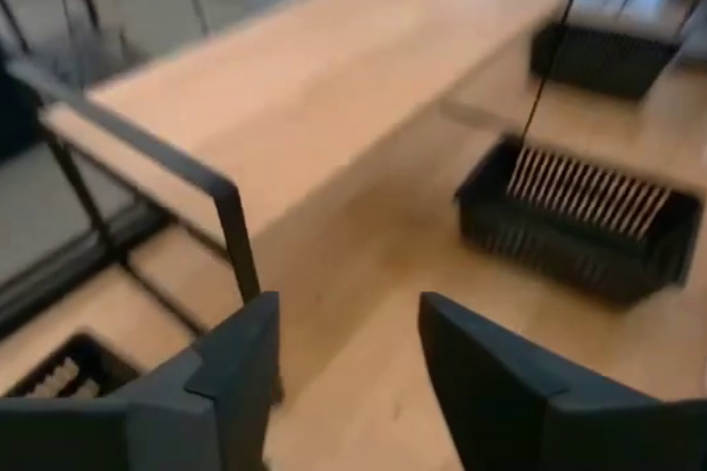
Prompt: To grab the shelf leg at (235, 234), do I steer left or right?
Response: left

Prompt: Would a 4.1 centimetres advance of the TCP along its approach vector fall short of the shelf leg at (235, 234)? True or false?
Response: true

